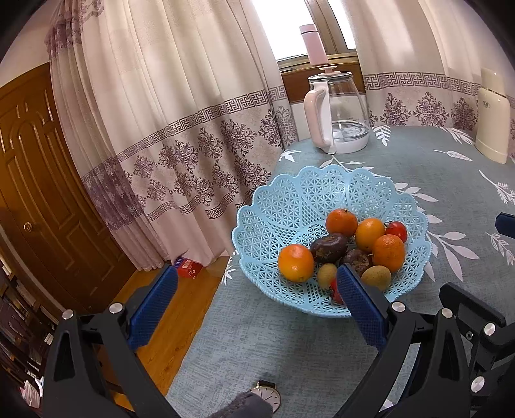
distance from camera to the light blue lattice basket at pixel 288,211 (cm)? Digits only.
27.1

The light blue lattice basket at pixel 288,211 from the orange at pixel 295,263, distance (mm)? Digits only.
101

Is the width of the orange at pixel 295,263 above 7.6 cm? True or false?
false

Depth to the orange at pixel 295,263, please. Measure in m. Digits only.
0.185

